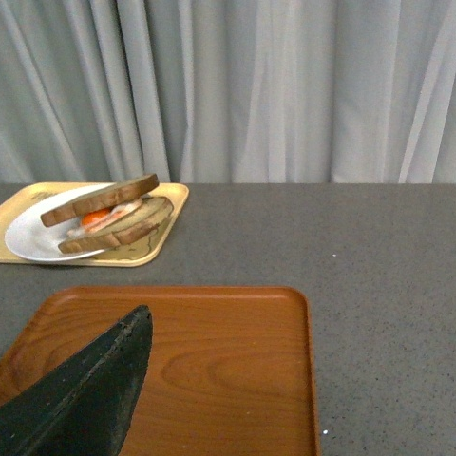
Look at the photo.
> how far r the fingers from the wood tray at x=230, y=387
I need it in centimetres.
28.4 cm
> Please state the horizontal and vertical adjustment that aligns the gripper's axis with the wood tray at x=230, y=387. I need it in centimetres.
5.3 cm to the left and 23.2 cm down
